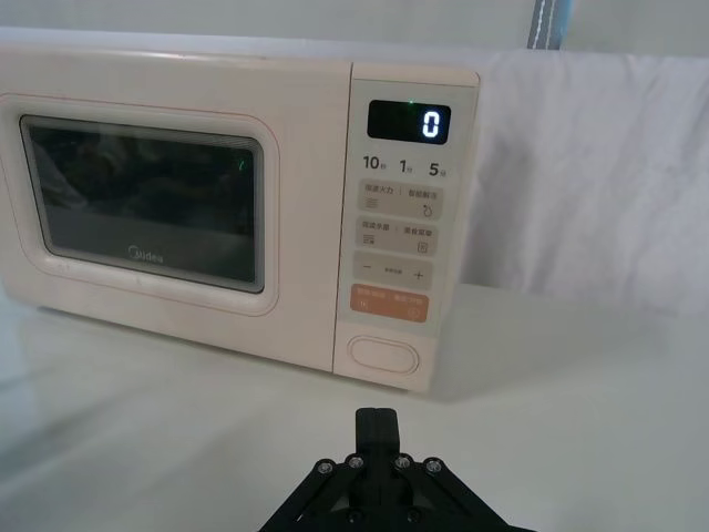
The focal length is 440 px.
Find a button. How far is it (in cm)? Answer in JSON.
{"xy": [378, 354], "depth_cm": 34.6}
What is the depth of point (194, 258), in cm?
36.9
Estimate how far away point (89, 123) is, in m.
0.34
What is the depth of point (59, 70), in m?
0.33
